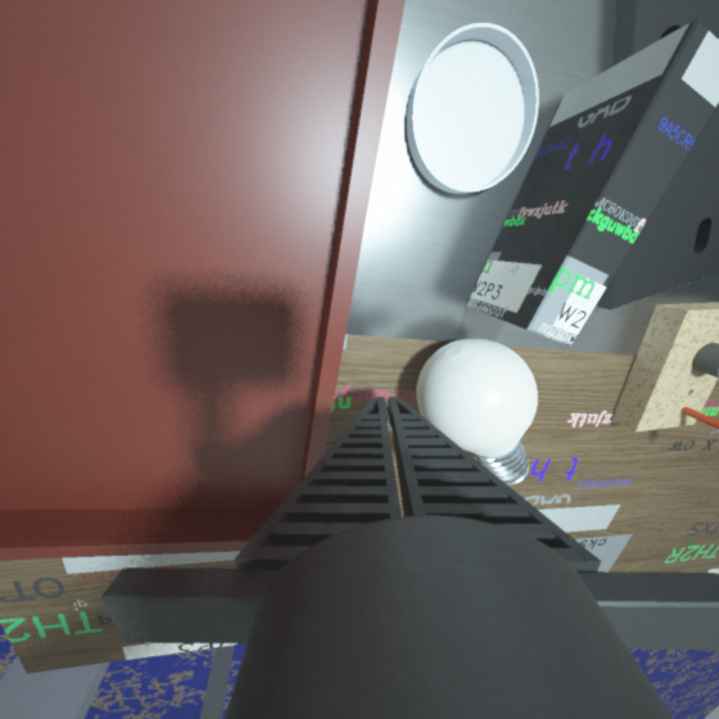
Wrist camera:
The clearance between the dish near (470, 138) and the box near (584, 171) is 1 cm.
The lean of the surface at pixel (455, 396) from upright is 37°.
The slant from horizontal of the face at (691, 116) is 0°.
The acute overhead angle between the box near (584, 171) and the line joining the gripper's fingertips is 70°.
